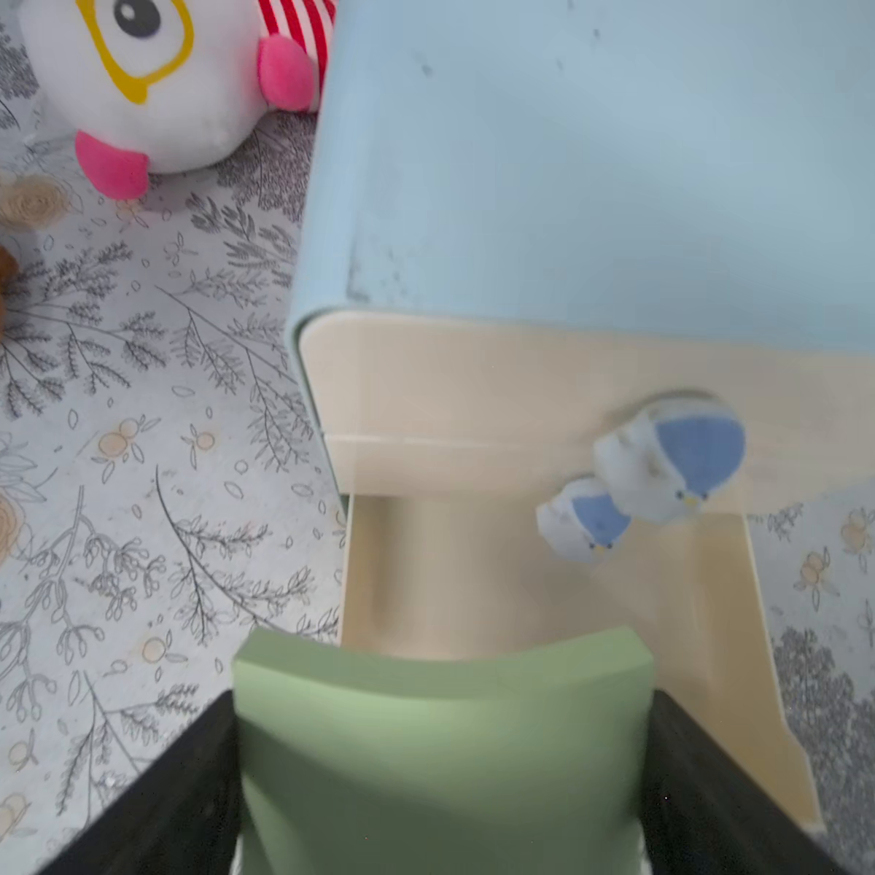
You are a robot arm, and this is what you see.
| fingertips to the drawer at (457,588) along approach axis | 116 millimetres |
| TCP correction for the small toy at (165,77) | Left 139 millimetres / up 128 millimetres |
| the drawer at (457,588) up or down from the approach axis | Down |
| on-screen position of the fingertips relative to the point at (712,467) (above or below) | Below |
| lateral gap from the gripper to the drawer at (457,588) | Right 5 millimetres |
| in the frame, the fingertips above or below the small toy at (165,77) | Below |
